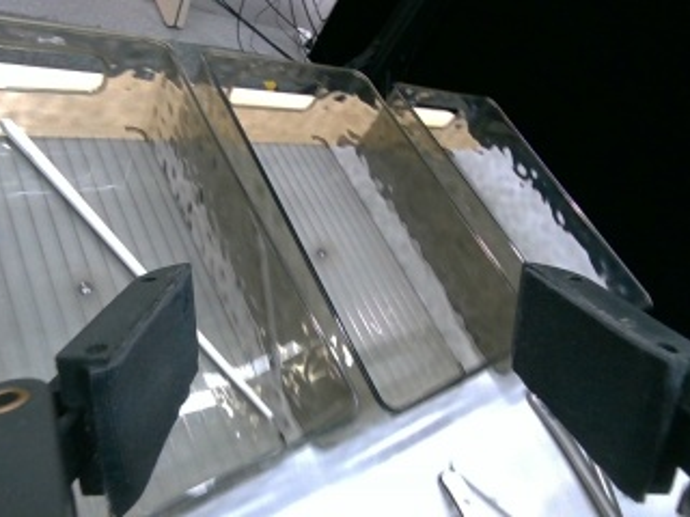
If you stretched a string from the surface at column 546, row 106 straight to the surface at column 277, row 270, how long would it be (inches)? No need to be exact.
about 46 inches
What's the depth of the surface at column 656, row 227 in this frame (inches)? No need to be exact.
about 42 inches
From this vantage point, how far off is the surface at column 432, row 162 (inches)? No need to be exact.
about 16 inches
